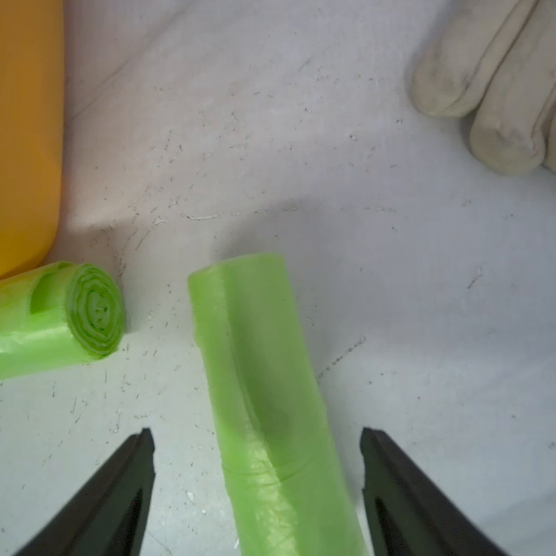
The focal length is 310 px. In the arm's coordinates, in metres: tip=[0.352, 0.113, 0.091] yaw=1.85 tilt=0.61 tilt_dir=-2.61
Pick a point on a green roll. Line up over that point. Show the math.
Green roll: at (261, 366)
Spot straight below the gripper: (269, 415)
Gap right in the picture ≈ -0.004 m
Gap up in the picture ≈ 0.018 m
Picture right, in the arm's axes = (cos(yaw), sin(yaw)) = (cos(1.85), sin(1.85)) = (-0.276, 0.961)
Picture up, in the arm's axes = (-sin(yaw), cos(yaw)) = (-0.961, -0.276)
Move = gap right * picture right + gap up * picture up = -0.004 * (-0.276, 0.961) + 0.018 * (-0.961, -0.276) = (-0.016, -0.009) m
Target = tip + move = (0.352, 0.113) + (-0.016, -0.009) = (0.336, 0.104) m
Length of the move = sqrt((-0.016)^2 + (-0.009)^2) = 0.018 m
Lined up before moving (within 0.02 m)? 0.018 < 0.02, so yes
